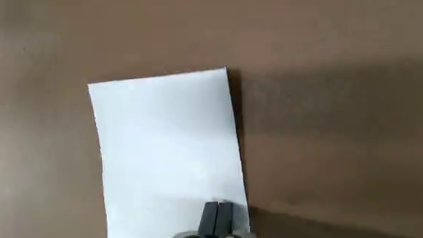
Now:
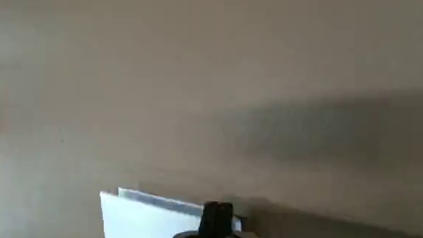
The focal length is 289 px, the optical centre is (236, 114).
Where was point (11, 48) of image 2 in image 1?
out of view
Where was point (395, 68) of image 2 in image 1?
out of view
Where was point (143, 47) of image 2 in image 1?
out of view
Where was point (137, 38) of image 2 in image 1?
out of view
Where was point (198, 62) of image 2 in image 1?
out of view
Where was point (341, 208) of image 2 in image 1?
[349, 23]
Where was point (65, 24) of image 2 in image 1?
out of view
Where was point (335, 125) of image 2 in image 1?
out of view
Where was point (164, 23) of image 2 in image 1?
out of view
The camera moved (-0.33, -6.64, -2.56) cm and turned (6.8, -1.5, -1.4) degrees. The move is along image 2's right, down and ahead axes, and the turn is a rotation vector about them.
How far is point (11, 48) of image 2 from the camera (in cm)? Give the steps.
Match in image 1: out of view, so can't triangulate
Depth ≈ 42.1 cm
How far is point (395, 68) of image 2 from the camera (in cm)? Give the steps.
Match in image 1: out of view, so can't triangulate
Depth ≈ 12.3 cm
